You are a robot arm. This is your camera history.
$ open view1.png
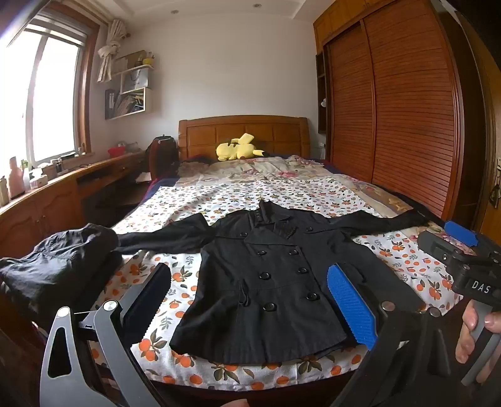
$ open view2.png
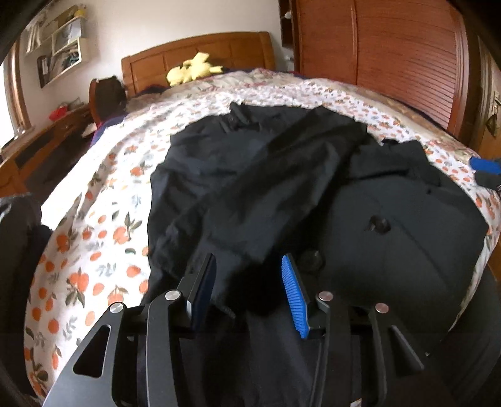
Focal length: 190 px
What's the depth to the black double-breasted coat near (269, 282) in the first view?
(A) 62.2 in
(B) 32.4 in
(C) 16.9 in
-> (C)
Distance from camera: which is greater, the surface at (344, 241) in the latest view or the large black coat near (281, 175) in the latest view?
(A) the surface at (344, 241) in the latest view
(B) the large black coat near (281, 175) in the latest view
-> (B)
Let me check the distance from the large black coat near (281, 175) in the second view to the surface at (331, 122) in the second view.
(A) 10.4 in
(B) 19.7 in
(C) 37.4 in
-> (A)
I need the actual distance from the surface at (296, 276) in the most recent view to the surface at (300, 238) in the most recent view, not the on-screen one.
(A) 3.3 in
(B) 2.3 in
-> (A)
